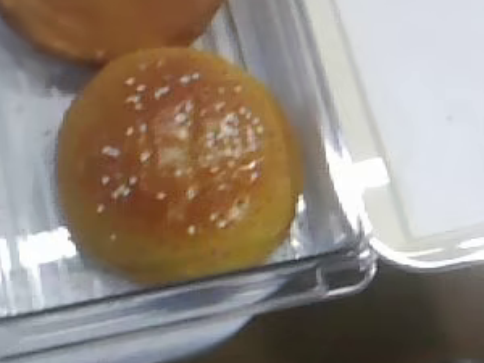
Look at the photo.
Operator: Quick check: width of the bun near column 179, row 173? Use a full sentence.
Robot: The width of the bun near column 179, row 173 is 8.7 cm.
